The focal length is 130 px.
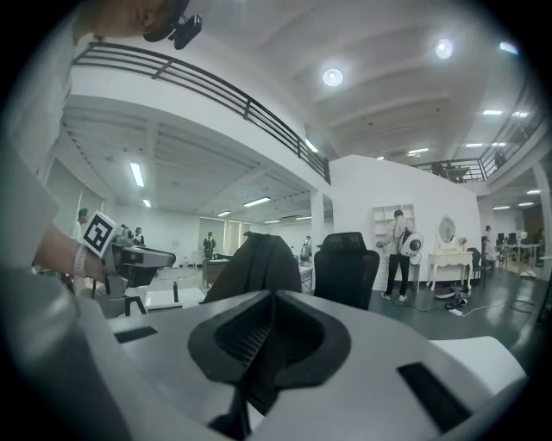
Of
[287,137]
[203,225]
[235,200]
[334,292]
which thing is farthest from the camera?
[203,225]

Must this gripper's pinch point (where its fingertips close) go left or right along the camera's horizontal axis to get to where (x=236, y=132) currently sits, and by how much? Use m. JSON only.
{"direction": "left", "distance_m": 0.519}

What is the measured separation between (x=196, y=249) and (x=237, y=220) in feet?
8.475

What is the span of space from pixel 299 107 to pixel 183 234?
6.967 meters

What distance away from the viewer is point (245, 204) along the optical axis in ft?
13.828

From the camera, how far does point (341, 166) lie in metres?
3.560

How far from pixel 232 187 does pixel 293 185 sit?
164.7 centimetres

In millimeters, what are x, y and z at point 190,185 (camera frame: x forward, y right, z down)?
(3090, -2356, -1036)

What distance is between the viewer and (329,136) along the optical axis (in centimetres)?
448.7

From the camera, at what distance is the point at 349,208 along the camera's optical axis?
10.679 feet

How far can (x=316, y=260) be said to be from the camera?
1041 mm

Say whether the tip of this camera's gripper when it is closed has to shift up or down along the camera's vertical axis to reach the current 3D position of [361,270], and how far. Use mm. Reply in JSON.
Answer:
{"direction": "down", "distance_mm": 277}

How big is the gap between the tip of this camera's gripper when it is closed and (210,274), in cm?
422.3

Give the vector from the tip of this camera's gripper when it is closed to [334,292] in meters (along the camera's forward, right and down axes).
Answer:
(0.769, 0.445, 0.472)

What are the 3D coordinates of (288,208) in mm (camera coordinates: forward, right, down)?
(5486, 503, -624)

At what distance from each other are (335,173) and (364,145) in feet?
13.038

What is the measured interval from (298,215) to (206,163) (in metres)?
4.510

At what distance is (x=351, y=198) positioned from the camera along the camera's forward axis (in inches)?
128.20

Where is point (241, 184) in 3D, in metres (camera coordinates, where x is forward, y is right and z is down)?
(3.114, -0.890, -0.971)

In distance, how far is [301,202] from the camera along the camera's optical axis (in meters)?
4.697

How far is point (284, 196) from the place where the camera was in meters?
4.160

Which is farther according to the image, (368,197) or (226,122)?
(368,197)

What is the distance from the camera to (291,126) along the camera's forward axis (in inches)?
116.41

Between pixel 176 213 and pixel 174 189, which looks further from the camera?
pixel 176 213

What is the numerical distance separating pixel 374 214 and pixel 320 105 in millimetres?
4352

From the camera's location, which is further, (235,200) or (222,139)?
(235,200)

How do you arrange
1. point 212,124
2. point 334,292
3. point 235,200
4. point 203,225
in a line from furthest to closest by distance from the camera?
point 203,225 > point 235,200 > point 212,124 > point 334,292
